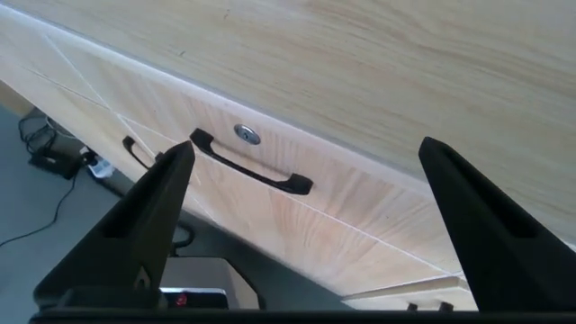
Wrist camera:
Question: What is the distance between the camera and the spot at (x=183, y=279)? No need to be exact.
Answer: 742 mm

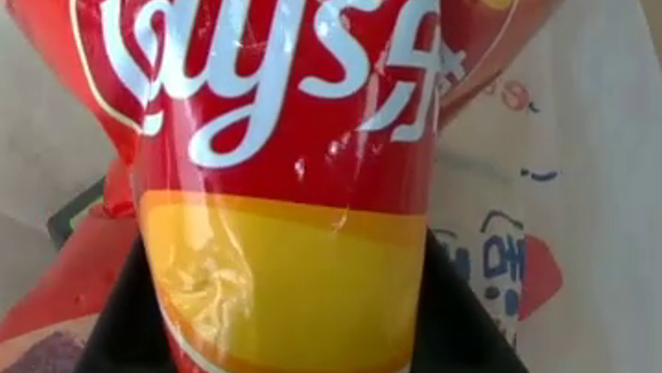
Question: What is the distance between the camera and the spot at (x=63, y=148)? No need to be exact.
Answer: 226 mm

